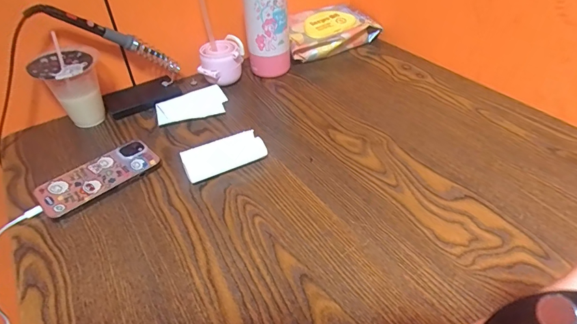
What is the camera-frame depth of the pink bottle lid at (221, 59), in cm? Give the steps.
Edge pixels: (228, 34), (227, 85)
Real size across the line of sight ≈ 8.6 cm
Size in pixels = √((228 − 227)² + (85 − 34)²) = 51 px
Focal length ≈ 390 px
Depth = focal length × real size ÷ size in pixels = 390 × 8.6 ÷ 51 = 65.8 cm
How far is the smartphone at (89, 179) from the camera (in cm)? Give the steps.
Edge pixels: (40, 207), (152, 151)
Real size across the line of sight ≈ 16.1 cm
Size in pixels = √((152 − 40)² + (207 − 151)²) = 125 px
Depth = focal length × real size ÷ size in pixels = 390 × 16.1 ÷ 125 = 50.2 cm
